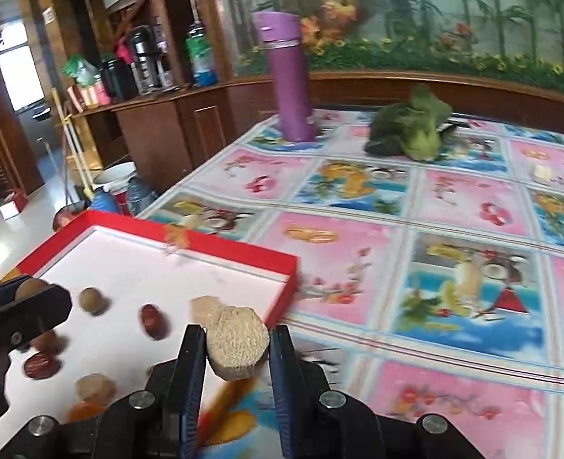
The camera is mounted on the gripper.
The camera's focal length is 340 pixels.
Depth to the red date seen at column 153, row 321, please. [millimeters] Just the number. 223
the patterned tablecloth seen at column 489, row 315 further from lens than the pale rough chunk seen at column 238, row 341 Yes
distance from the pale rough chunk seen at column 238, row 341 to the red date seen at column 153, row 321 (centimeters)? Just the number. 14
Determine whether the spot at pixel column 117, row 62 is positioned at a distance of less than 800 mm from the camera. No
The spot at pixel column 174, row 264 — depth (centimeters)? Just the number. 30
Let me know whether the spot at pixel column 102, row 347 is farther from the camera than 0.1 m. Yes
